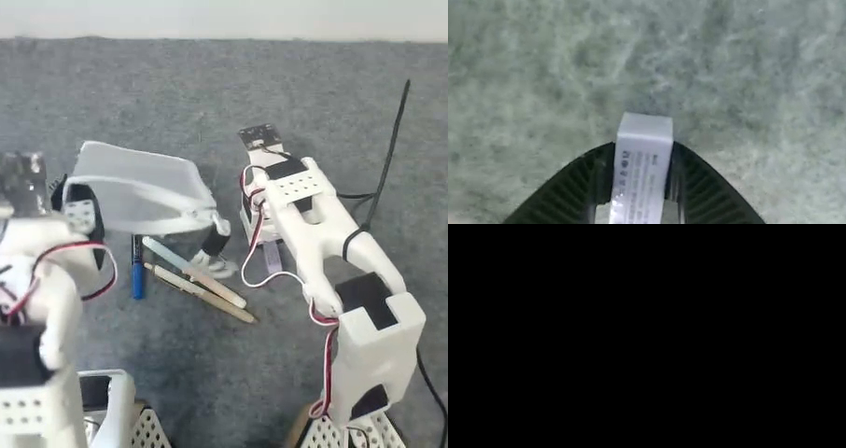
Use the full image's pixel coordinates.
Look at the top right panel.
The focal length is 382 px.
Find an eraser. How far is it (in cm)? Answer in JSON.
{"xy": [638, 183], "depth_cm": 11.7}
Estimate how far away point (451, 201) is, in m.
0.140
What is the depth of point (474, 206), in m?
0.140
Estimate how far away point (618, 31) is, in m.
0.115
